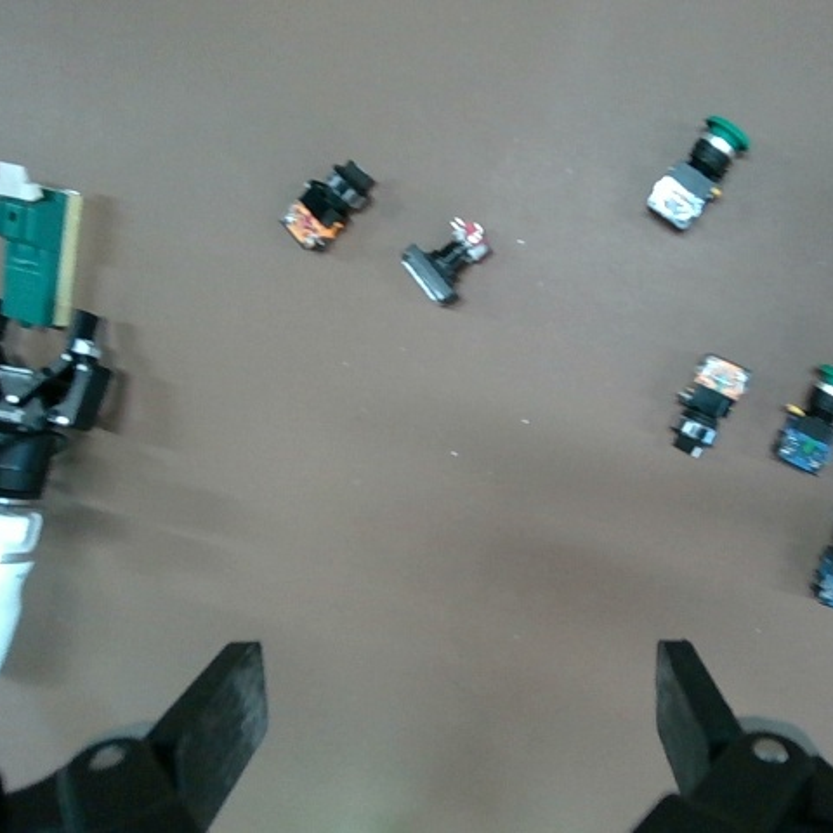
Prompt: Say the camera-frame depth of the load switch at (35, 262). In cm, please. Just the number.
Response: 58.8

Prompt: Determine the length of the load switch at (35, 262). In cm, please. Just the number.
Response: 12.6

